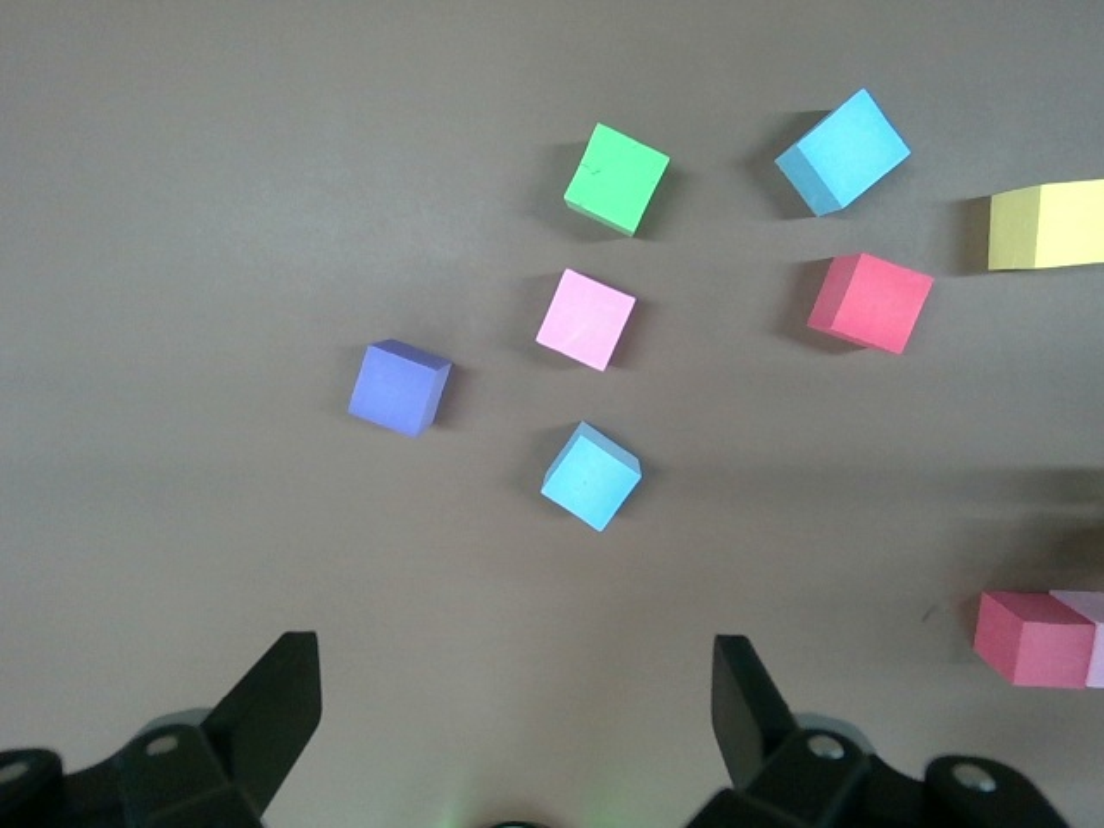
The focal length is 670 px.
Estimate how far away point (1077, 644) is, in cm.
55.8
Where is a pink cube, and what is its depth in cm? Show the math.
Location: (871, 297)
Opposite edges: (823, 285), (916, 318)
Apparent size = √((916 - 823)² + (318 - 285)²) = 99 px
Real size ≈ 7.5 cm
Distance = focal length × real size / apparent size = 670 × 7.5 / 99 = 50.8 cm
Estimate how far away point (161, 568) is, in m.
0.648
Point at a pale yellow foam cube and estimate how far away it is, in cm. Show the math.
Location: (1047, 225)
Opposite edges: (1044, 185), (1048, 266)
Apparent size = √((1048 - 1044)² + (266 - 185)²) = 81 px
Real size ≈ 5.8 cm
Distance = focal length × real size / apparent size = 670 × 5.8 / 81 = 48.0 cm
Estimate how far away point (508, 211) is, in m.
0.567
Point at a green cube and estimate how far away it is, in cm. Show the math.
Location: (618, 173)
Opposite edges: (595, 220), (633, 141)
Apparent size = √((633 - 595)² + (220 - 141)²) = 88 px
Real size ≈ 6.4 cm
Distance = focal length × real size / apparent size = 670 × 6.4 / 88 = 48.7 cm
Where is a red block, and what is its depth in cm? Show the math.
Location: (1032, 639)
Opposite edges: (1032, 686), (1037, 595)
Apparent size = √((1037 - 1032)² + (686 - 595)²) = 91 px
Real size ≈ 7.9 cm
Distance = focal length × real size / apparent size = 670 × 7.9 / 91 = 58.2 cm
